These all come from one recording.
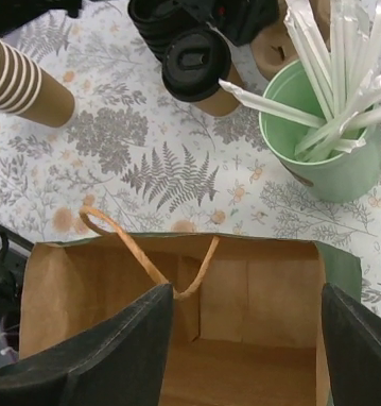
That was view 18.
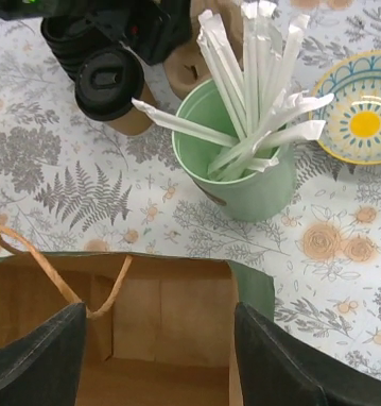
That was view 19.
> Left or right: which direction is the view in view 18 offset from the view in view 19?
Left.
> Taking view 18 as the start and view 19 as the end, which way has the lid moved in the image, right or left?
Left.
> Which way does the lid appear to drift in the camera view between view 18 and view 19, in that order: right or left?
Left.
